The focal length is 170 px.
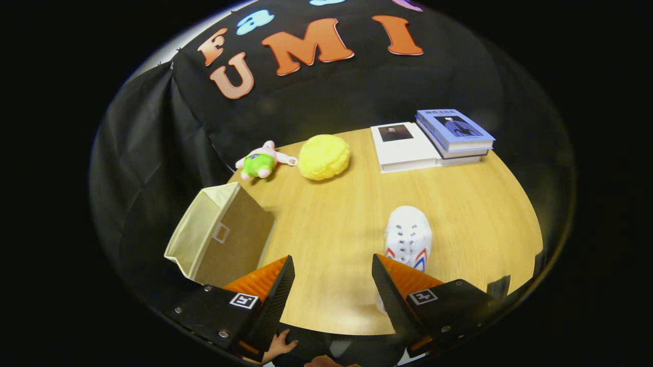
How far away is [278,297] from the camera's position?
8.4 centimetres

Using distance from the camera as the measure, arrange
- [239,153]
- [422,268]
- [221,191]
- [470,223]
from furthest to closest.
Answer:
[239,153]
[221,191]
[470,223]
[422,268]

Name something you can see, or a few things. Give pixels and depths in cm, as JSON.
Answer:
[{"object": "yellow plush ball", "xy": [324, 156], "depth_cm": 43.6}, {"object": "white book", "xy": [403, 148], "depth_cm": 44.6}, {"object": "blue book", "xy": [454, 130], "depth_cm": 34.0}, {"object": "white shoe", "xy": [408, 237], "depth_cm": 24.0}, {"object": "beige fabric storage box", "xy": [224, 234], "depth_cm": 27.4}, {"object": "wooden table", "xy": [474, 214], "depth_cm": 26.2}]

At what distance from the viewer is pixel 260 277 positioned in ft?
0.32

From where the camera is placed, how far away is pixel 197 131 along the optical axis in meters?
0.80

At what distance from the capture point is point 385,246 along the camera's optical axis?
0.26 meters

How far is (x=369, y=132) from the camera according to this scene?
0.65 meters

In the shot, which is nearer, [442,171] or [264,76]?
[442,171]

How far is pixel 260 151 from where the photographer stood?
603 millimetres

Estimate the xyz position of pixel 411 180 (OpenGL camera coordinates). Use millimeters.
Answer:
(204, 30, -395)

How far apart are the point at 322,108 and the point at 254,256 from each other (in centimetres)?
75.3

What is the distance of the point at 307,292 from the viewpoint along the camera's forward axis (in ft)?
0.88

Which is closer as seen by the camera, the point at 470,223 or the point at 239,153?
the point at 470,223

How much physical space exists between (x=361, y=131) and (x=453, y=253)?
2.034 ft

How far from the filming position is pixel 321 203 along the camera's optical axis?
1.455 feet

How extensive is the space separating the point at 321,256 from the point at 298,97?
0.78 m

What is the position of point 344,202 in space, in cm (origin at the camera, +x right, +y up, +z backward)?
(3.2, -3.4, -41.8)

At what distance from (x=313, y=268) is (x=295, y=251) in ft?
0.23
